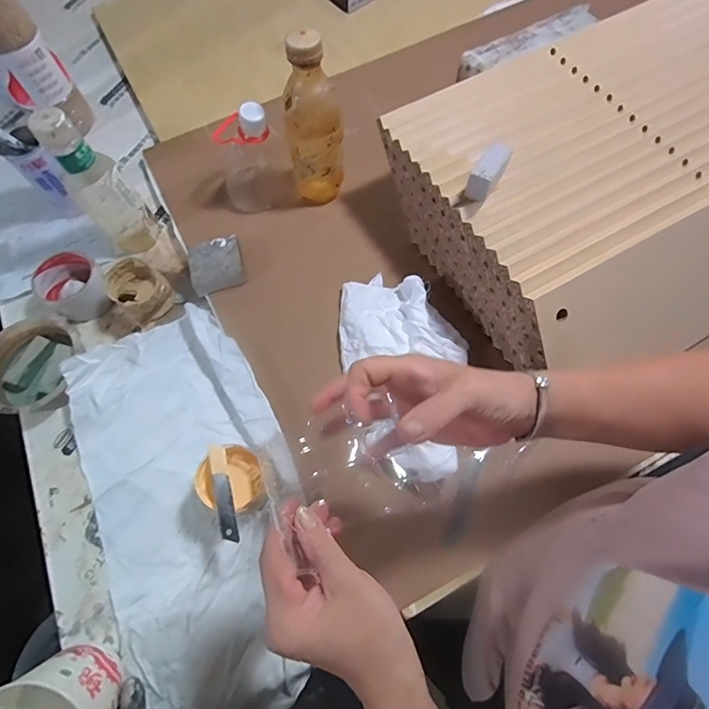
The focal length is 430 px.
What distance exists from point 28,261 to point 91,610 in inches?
19.60

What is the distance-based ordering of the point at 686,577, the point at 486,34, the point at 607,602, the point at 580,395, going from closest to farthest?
the point at 686,577 → the point at 607,602 → the point at 580,395 → the point at 486,34

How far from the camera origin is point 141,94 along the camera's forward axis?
0.754 meters

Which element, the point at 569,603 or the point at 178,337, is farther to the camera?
the point at 178,337

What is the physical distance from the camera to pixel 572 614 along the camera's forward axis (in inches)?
10.28

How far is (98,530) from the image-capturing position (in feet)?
1.611

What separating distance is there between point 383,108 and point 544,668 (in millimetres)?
806

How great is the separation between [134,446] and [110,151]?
0.514 metres

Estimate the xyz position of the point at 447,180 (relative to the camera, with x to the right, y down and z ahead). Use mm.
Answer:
(103, -194, 477)

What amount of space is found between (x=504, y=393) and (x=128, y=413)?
0.461 metres

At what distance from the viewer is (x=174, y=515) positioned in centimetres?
49.2

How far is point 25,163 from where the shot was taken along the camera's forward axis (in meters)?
0.570

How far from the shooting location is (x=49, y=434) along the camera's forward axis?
1.775 ft

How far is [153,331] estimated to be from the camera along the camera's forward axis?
0.579 meters

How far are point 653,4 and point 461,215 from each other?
17.55 inches

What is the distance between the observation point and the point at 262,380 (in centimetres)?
51.6

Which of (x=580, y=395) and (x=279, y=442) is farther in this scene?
(x=279, y=442)

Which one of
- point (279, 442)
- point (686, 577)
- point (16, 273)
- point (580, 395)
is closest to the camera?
point (686, 577)

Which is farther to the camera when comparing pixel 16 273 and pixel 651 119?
pixel 16 273

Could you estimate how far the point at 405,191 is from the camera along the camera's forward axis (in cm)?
55.0

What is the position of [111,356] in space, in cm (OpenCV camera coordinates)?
(-31.7, 0.3, 56.0)

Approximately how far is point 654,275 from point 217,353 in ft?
1.835

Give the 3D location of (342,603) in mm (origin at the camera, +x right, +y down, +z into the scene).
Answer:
(-7, 148, 255)
